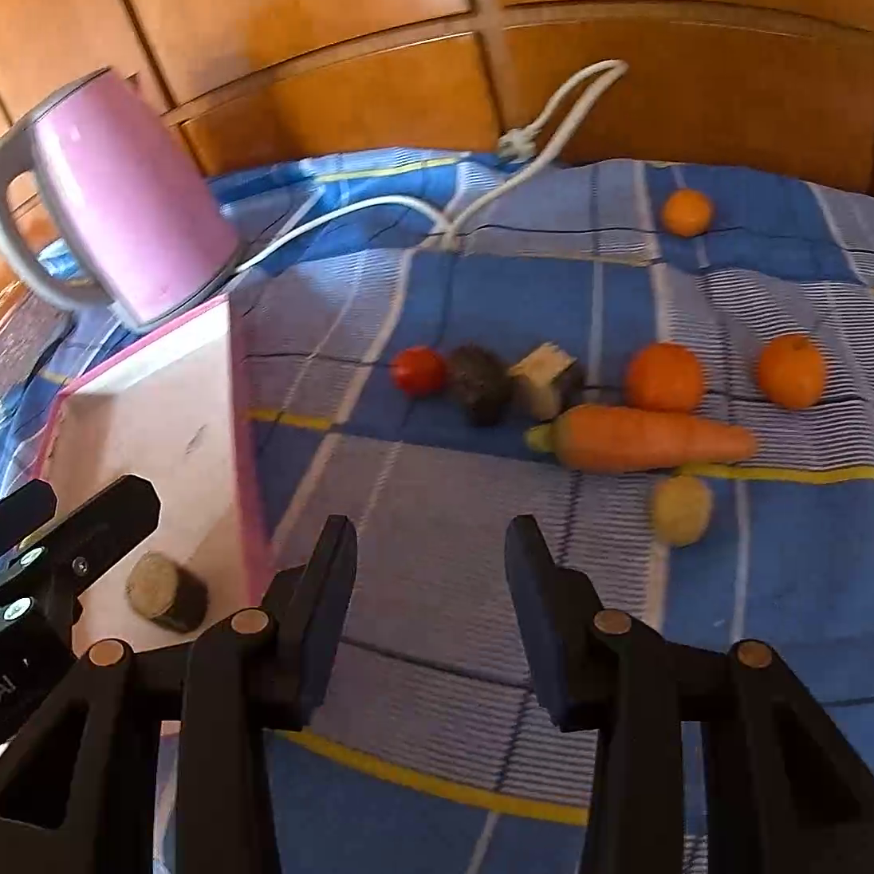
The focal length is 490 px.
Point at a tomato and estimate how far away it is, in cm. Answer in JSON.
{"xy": [419, 370], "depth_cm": 25.5}
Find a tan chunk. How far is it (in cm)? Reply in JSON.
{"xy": [549, 378], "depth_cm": 22.4}
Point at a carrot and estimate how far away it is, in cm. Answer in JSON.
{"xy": [648, 438], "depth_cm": 19.4}
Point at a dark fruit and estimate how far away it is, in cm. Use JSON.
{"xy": [481, 382], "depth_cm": 22.8}
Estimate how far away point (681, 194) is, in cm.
29.8
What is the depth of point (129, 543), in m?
0.113
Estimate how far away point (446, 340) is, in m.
0.293
